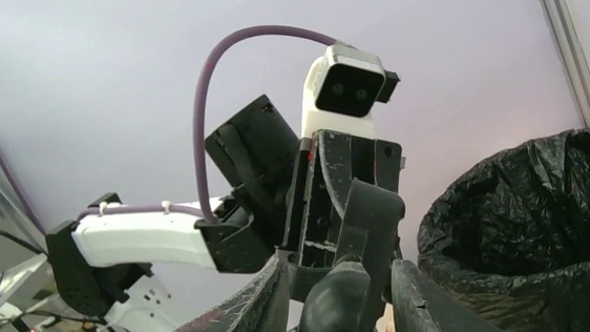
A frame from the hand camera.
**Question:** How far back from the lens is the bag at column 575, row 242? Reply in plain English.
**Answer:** Approximately 18.5 inches.

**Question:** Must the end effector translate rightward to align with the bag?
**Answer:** Yes.

